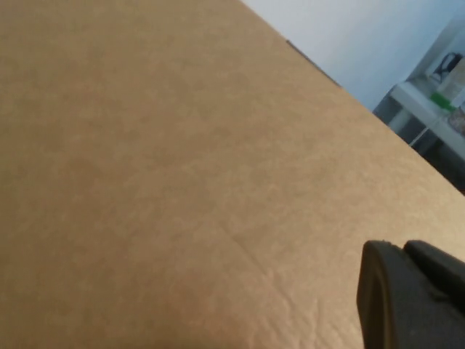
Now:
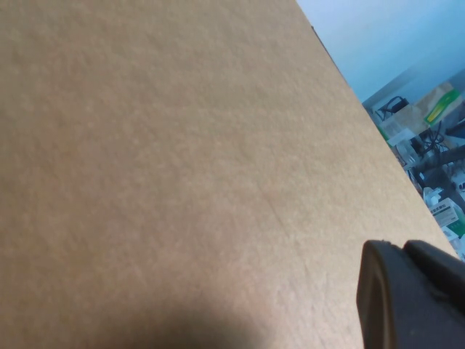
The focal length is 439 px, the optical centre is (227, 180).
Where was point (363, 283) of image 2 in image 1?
on the gripper
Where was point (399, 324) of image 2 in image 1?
on the gripper
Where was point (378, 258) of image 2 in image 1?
on the gripper
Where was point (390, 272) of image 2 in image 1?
on the gripper
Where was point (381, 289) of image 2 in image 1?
on the gripper
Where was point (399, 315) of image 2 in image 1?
on the gripper
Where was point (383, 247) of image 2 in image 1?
on the gripper
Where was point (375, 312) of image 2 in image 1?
on the gripper
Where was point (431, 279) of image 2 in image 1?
on the gripper
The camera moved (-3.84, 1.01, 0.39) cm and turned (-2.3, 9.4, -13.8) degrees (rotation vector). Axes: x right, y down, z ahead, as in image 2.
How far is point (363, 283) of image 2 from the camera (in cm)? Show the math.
In image 1: it moves with the camera, so can't triangulate
Estimated depth ≈ 11.2 cm
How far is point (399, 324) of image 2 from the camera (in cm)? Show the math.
In image 1: it moves with the camera, so can't triangulate
Estimated depth ≈ 7.6 cm
